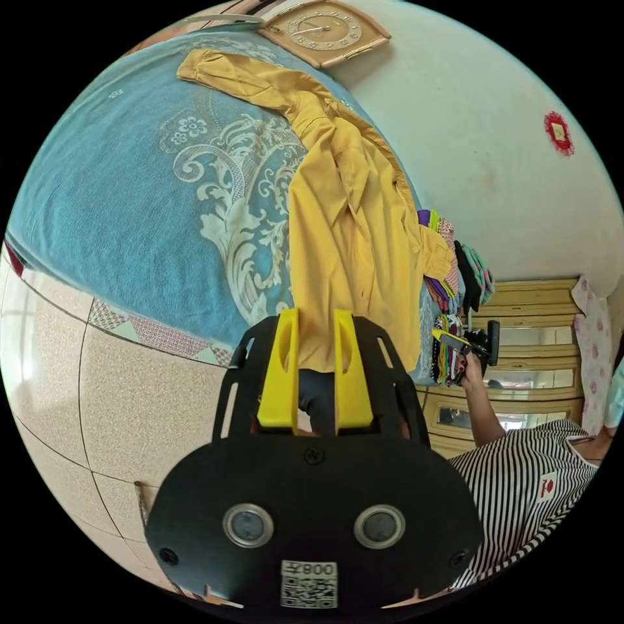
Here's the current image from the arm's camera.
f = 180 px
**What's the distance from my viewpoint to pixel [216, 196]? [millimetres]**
About 179 millimetres.

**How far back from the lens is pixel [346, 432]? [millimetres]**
About 61 millimetres.

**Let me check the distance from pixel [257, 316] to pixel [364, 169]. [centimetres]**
About 40.3 centimetres.

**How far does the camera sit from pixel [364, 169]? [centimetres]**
About 33.2 centimetres.

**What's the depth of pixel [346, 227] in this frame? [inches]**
About 13.7 inches.

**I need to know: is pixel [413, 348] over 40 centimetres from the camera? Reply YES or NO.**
YES.

